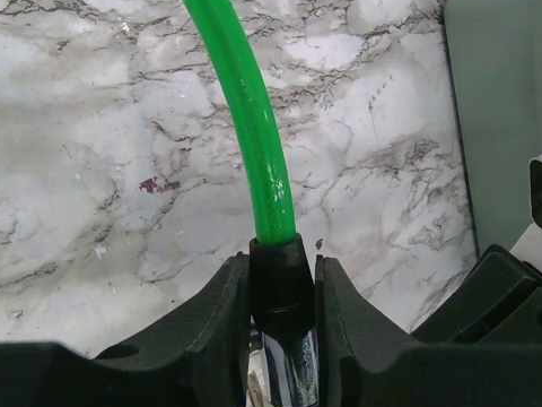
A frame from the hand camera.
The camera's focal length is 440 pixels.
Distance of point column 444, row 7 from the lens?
Looks like 387 mm.
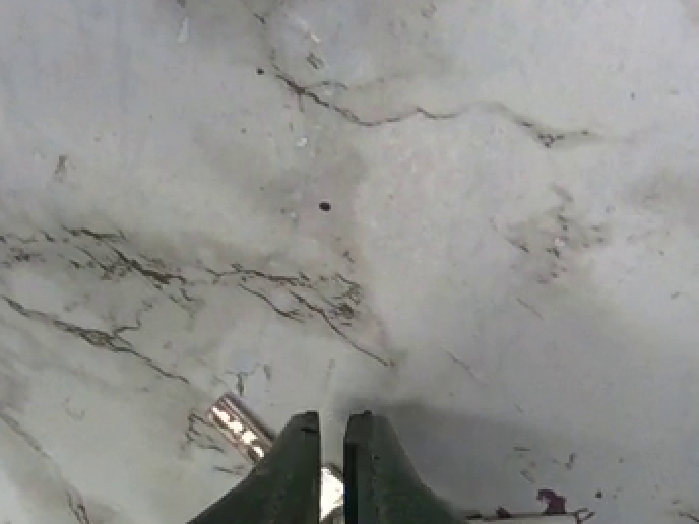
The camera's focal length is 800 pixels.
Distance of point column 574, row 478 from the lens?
Looks like 145 mm.
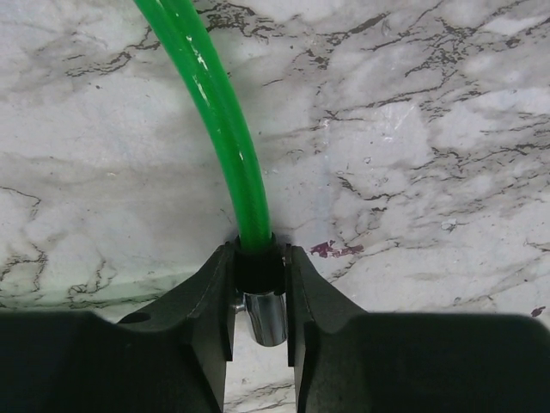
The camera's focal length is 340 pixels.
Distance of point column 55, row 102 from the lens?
Looks like 111 mm.
